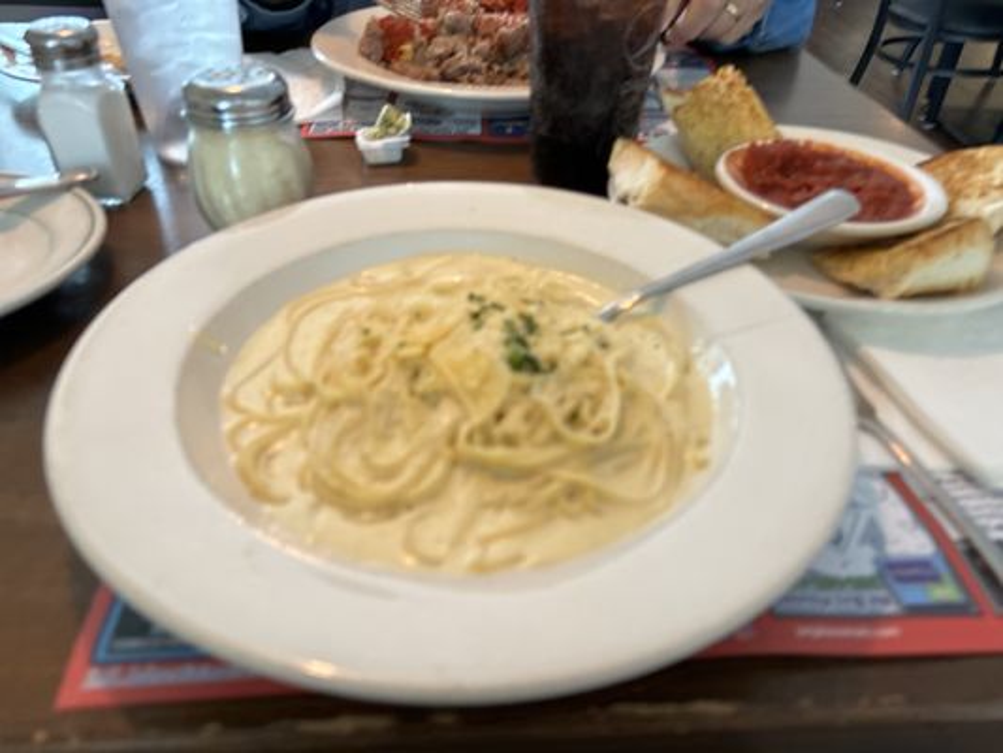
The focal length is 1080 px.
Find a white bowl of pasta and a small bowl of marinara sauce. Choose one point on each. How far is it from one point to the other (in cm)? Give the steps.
White bowl of pasta: pixel (446, 448), depth: about 39.2 cm
Small bowl of marinara sauce: pixel (834, 170), depth: about 53.0 cm
Offset in the image plane: about 22.4 cm
Depth offset = 53.0 - 39.2 = 13.8 cm
Total distance = sqrt(offset in the image plane^2 + depth offset^2) = sqrt(22.4^2 + 13.8^2) = 26.3 cm
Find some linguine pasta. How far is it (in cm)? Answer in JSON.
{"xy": [463, 416], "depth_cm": 40.2}
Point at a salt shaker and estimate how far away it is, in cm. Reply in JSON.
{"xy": [85, 108], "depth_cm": 52.5}
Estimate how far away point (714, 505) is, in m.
0.340
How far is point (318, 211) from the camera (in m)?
0.483
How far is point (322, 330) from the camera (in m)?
0.445
